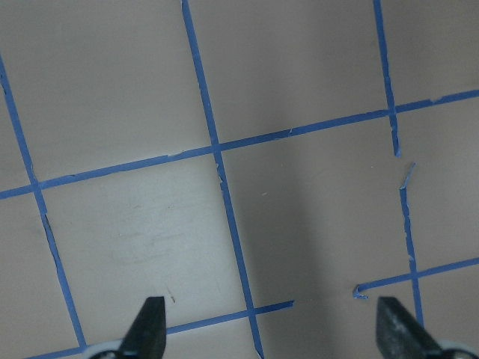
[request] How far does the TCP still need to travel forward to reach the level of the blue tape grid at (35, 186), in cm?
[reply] 29.5 cm
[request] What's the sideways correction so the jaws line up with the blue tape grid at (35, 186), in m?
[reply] Left 0.284 m
